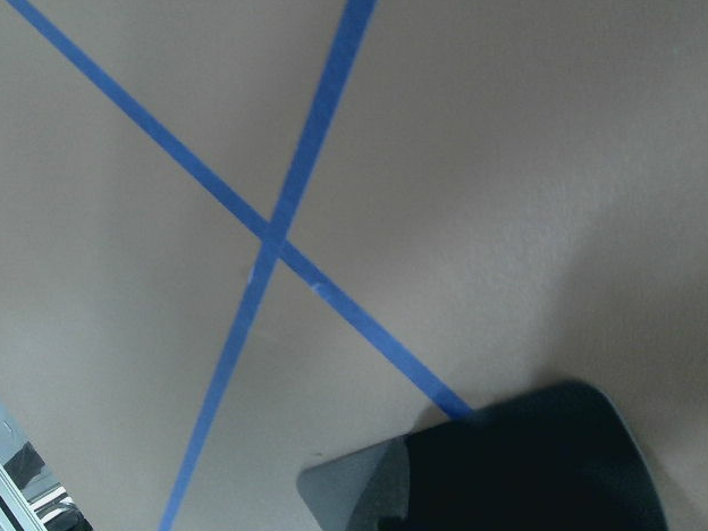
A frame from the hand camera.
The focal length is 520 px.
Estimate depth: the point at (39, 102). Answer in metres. about 0.304 metres
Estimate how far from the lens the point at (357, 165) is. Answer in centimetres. about 18.7 centimetres
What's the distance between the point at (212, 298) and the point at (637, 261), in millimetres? about 193 millimetres
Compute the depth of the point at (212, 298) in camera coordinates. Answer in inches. about 10.4 inches
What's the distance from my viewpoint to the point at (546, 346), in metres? about 0.167 metres
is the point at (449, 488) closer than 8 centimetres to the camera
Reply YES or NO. NO
